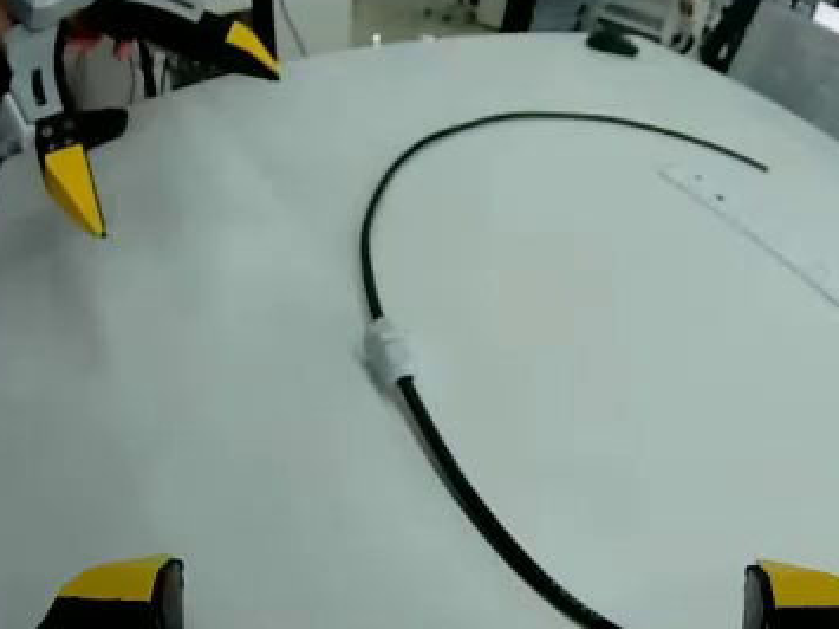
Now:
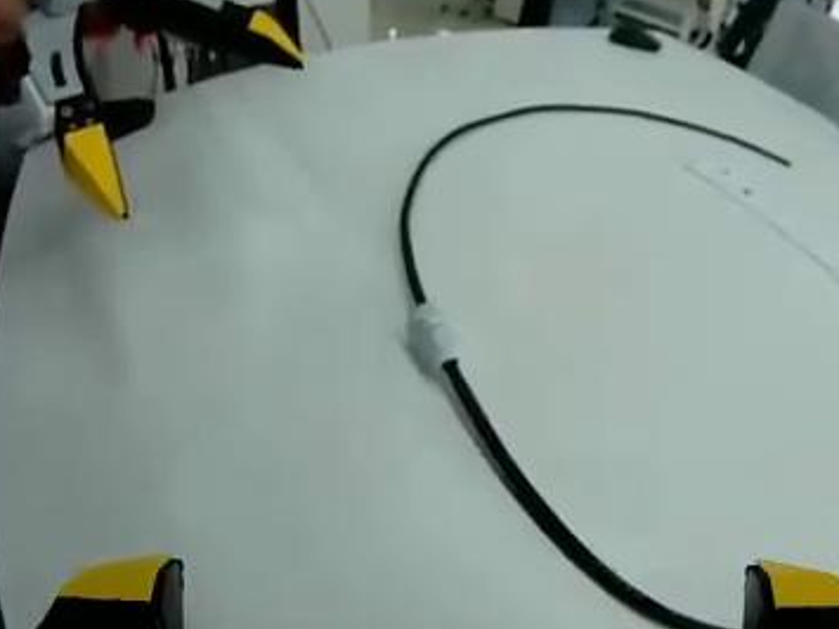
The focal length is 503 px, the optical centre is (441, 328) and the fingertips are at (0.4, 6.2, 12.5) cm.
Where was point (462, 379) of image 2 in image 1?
[416, 396]
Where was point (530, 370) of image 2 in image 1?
[488, 385]
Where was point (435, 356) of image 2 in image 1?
[389, 372]
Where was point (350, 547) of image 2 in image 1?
[311, 562]
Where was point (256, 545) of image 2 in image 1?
[228, 554]
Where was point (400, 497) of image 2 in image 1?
[355, 514]
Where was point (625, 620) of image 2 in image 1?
out of view
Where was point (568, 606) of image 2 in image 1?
[528, 622]
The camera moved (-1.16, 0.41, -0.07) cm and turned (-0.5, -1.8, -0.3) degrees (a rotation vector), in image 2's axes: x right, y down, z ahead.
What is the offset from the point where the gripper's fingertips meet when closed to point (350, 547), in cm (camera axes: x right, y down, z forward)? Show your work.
Same point in image 1: (311, 562)
Lens distortion: too large to triangulate
Estimated depth ≈ 17.5 cm
Right of the camera ≈ -3.4 cm
Down from the camera ≈ 8.2 cm
Offset = (right, down, depth) - fingertips = (-3.4, 8.2, 17.5) - (0.4, 6.2, 12.5) = (-3.8, 2.0, 5.0) cm
Between the fingers? no
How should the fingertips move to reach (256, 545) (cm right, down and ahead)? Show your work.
Same point in image 1: (228, 554)
Lens distortion: too large to triangulate
Estimated depth ≈ 17.1 cm
Right of the camera ≈ -7.1 cm
Down from the camera ≈ 8.3 cm
Offset = (right, down, depth) - fingertips = (-7.1, 8.3, 17.1) - (0.4, 6.2, 12.5) = (-7.5, 2.1, 4.6) cm
Between the fingers? no
